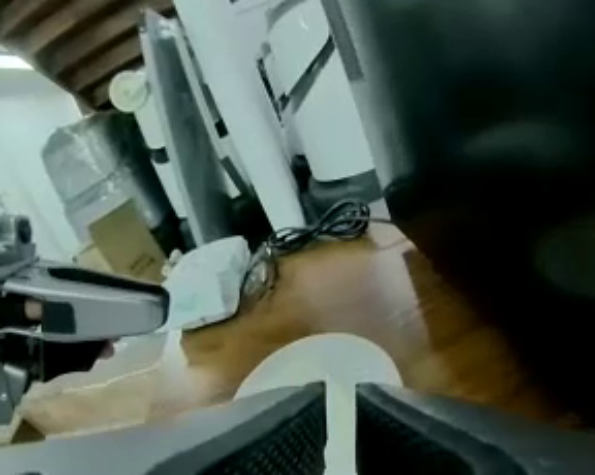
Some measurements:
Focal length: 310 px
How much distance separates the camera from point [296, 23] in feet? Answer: 4.7 ft
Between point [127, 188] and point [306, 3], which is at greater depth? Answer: point [127, 188]
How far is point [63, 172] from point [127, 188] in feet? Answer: 2.1 ft
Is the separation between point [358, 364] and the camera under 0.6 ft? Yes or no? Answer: no
